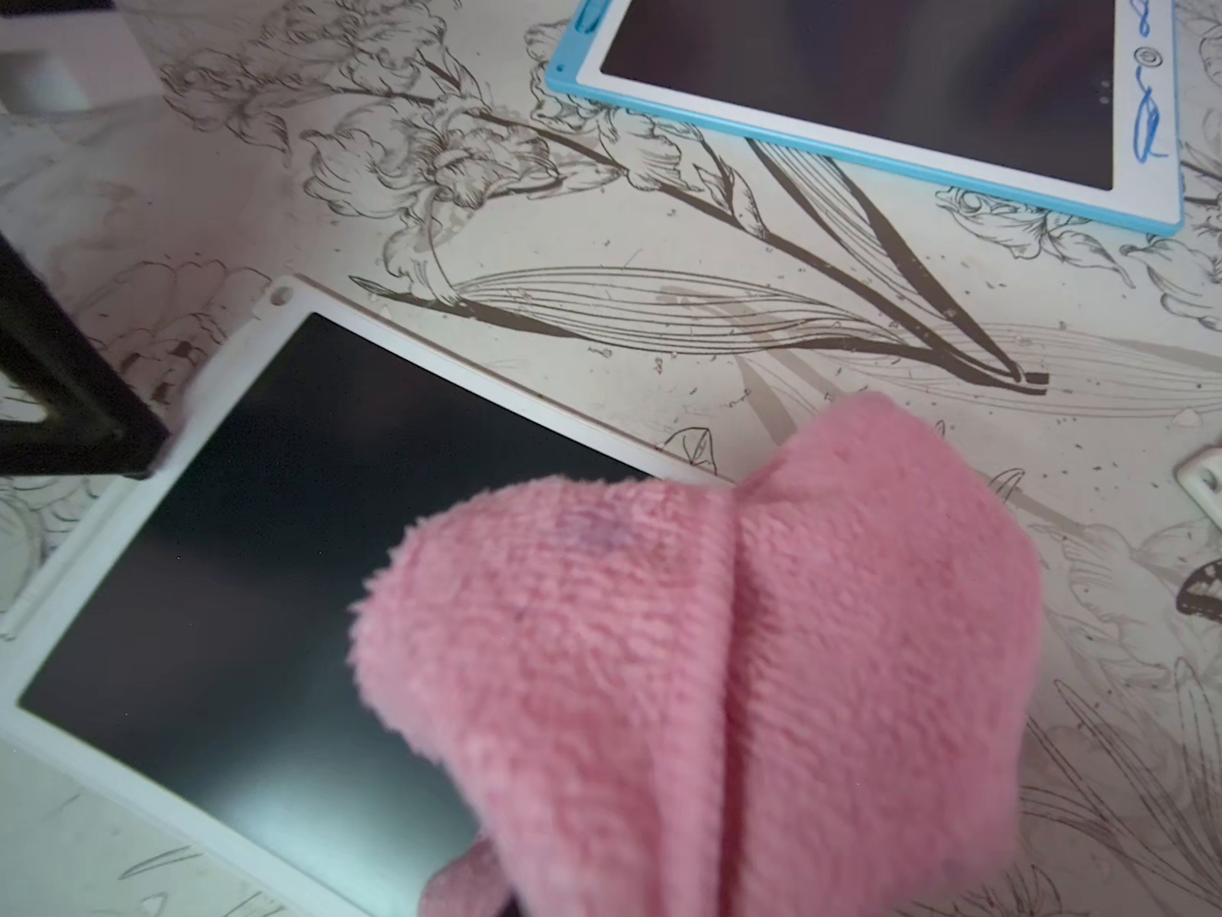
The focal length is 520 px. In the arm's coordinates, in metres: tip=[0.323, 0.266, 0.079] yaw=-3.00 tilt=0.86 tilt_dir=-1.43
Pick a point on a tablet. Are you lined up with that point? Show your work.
Tablet: at (174, 682)
Spot straight below the gripper: (685, 720)
Offset right in the image ≈ -0.159 m
Offset up in the image ≈ 0.007 m
Image right, in the arm's axes = (cos(yaw), sin(yaw)) = (cos(-3.00), sin(-3.00)) = (-0.990, -0.141)
Image up, in the arm's axes = (-sin(yaw), cos(yaw)) = (0.141, -0.990)
Move = offset right * image right + offset up * image up = -0.159 * (-0.990, -0.141) + 0.007 * (0.141, -0.990) = (0.158, 0.015) m
Goal = tip + move = (0.323, 0.266) + (0.158, 0.015) = (0.481, 0.281) m
Length of the move = sqrt(0.158^2 + 0.015^2) = 0.159 m
Lined up (within 0.02 m)? 0.159 >= 0.02, so no
